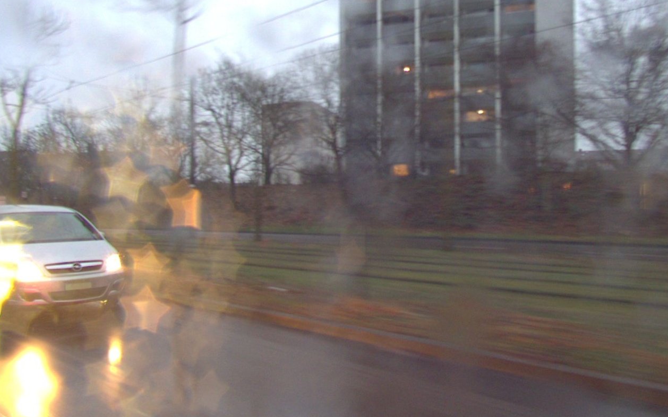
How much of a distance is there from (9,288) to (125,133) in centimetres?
4664

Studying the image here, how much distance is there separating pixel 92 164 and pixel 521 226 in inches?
2017

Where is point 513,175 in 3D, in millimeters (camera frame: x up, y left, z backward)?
(1999, -11050, -31930)

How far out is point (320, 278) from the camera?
1068 centimetres

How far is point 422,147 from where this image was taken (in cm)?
3755

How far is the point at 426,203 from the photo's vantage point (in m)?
32.8

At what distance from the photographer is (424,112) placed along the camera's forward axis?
115 feet

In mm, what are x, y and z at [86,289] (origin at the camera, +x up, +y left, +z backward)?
(-1251, 3889, -8692)

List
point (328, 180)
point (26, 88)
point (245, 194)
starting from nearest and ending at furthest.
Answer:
point (26, 88)
point (328, 180)
point (245, 194)

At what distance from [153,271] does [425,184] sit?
25.8 metres

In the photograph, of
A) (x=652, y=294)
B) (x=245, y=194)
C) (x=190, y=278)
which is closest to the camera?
(x=652, y=294)

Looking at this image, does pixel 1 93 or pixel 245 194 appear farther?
pixel 245 194

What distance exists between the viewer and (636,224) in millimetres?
22709

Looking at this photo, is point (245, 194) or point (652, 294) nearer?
point (652, 294)

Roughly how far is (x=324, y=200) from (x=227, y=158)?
1014 cm

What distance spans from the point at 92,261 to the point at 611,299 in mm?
8159

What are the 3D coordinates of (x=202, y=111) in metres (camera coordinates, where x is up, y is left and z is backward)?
(7.30, 10.03, -41.42)

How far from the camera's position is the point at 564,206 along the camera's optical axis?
2570 centimetres

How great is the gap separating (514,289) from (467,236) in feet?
61.3

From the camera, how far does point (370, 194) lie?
3724cm

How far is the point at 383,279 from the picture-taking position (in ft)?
34.1

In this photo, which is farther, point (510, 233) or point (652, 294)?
point (510, 233)

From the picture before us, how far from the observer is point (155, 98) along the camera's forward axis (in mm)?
31320
